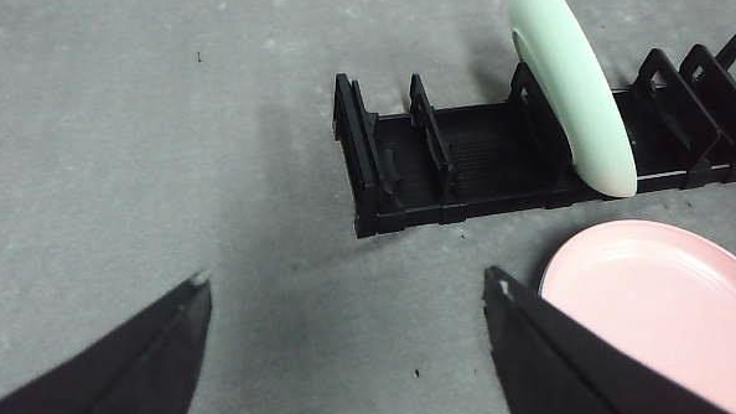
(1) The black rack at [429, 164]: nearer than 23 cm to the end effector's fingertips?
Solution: No
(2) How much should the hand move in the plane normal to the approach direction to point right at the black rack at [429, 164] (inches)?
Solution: 2.8 in right / 4.6 in down
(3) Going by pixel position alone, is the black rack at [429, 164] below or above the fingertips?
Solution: Above
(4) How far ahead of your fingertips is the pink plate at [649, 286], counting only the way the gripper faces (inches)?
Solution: Approximately 11.1 in
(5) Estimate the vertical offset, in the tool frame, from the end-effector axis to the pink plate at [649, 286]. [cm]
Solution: 18.9 cm down
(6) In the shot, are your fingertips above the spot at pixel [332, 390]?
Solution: Yes
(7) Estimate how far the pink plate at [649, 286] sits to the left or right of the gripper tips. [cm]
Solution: 24.0 cm right
